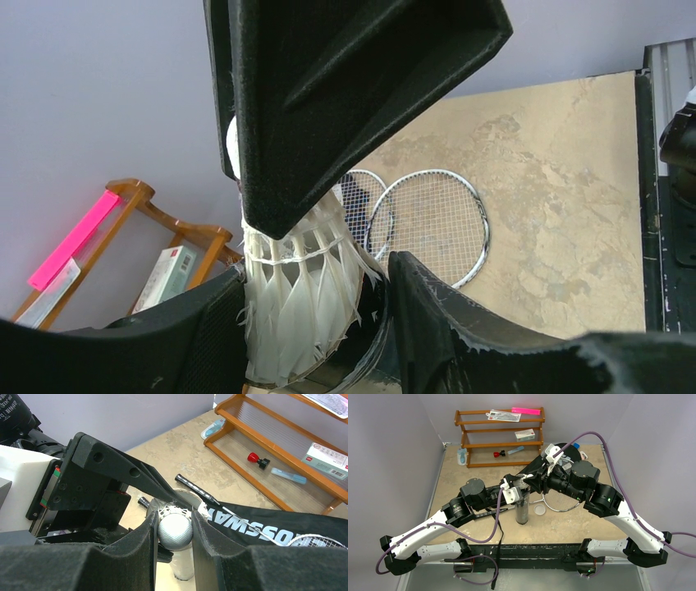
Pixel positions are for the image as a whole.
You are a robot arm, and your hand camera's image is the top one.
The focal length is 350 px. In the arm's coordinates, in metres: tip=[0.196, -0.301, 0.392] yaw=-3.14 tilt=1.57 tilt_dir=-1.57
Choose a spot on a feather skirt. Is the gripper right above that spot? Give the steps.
Feather skirt: pixel (304, 303)
Where the gripper would land: (334, 259)
Offset right in the picture ≈ 0.005 m (as if seen from straight overhead; perspective puts the point's pixel left of the landing spot)
Offset up in the picture ≈ -0.031 m
Picture right, in the arm's axes = (cos(yaw), sin(yaw)) = (cos(-3.14), sin(-3.14)) = (-1.000, -0.002)
Picture up, in the arm's axes = (-sin(yaw), cos(yaw)) = (0.002, -1.000)
Move = offset right × picture right + offset up × picture up = 0.005 × (-1.000, -0.002) + (-0.031) × (0.002, -1.000) = (-0.005, 0.031) m
New position = tip + move = (0.196, -0.301) + (-0.005, 0.031) = (0.191, -0.270) m
Length of the move = √((-0.005)² + 0.031²) = 0.031 m
Lined up (within 0.02 m)? 0.031 ≥ 0.02, so no
